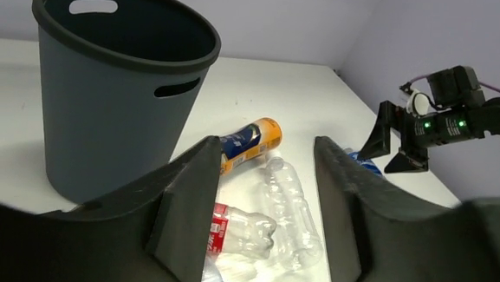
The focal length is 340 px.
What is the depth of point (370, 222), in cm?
5.9
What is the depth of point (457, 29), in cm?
86.9
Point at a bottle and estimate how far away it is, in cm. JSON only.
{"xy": [243, 233], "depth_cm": 44.4}
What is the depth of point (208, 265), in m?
0.427
